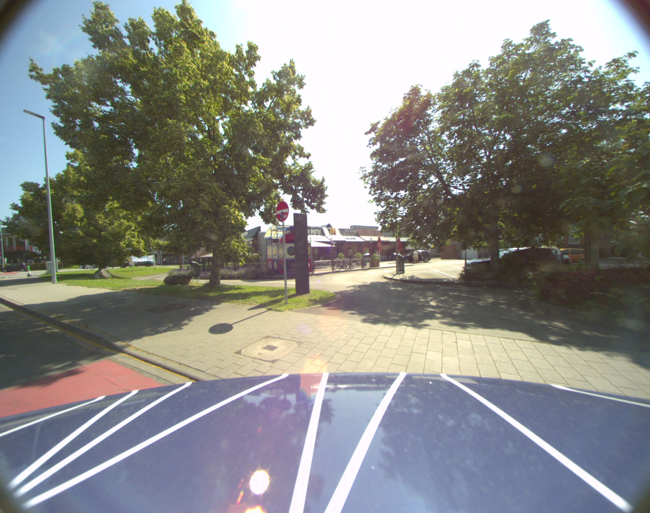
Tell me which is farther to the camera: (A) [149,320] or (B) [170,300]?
(B) [170,300]

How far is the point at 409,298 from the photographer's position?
8.23 metres

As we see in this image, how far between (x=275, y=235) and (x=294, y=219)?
13.4 metres

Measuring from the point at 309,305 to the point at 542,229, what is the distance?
10895 millimetres

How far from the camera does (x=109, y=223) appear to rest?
59.2 ft

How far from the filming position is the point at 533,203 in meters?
8.43

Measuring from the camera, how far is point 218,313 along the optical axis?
606cm

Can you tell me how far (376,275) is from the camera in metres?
16.8

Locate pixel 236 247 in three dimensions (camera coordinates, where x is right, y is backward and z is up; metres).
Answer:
(-2.81, -7.17, 0.36)

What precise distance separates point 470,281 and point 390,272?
743 centimetres

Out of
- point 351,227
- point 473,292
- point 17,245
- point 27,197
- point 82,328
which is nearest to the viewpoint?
point 82,328

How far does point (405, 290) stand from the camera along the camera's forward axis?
10.2 meters

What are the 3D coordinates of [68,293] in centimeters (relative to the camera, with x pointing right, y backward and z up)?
(-1218, -1078, -161)

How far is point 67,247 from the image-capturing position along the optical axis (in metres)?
17.1

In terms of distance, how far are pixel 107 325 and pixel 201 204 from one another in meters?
3.60

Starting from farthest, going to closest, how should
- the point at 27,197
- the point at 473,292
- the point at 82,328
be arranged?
the point at 27,197, the point at 473,292, the point at 82,328

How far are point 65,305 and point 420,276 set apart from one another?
17439 mm

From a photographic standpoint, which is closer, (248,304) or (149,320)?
(149,320)

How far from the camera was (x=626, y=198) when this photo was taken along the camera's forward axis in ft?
13.7

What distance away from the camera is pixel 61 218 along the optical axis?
18.4 meters

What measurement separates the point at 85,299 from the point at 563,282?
1509 centimetres

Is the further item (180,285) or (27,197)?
(27,197)

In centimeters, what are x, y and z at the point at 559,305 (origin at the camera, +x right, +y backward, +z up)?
(545, -532, -108)
